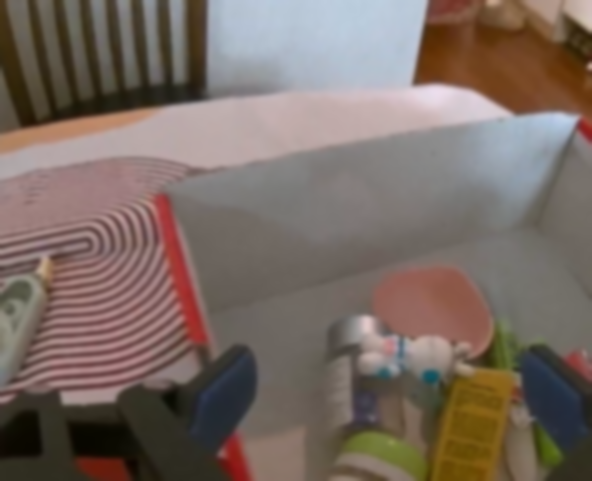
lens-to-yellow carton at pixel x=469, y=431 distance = 24.9 centimeters
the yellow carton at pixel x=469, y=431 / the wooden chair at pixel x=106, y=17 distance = 105.7 centimeters
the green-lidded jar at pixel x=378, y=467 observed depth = 23.7 centimeters
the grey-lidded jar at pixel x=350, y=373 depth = 28.1 centimeters
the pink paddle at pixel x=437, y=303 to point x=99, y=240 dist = 23.7 centimeters
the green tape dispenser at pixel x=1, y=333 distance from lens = 31.3 centimeters
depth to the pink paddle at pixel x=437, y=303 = 32.8 centimeters
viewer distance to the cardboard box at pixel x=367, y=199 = 32.5 centimeters
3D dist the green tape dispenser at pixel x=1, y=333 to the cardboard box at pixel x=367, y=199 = 25.2 centimeters
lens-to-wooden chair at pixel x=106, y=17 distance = 101.1 centimeters
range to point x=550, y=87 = 204.3 centimeters
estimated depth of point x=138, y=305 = 35.0 centimeters
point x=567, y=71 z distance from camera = 216.5 centimeters
